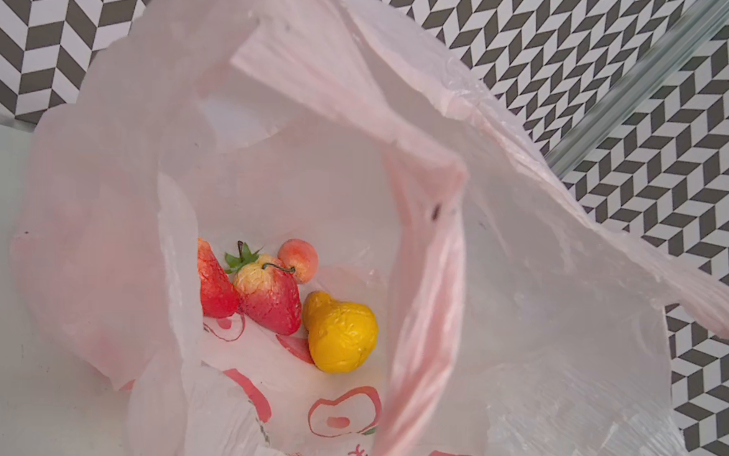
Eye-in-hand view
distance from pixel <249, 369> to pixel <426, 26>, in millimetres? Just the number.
386
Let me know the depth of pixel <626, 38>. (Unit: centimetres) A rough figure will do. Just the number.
71
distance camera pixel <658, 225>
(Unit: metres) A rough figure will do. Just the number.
0.74
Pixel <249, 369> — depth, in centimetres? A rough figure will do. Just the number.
38
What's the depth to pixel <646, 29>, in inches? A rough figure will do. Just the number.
28
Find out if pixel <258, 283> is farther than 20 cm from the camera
yep
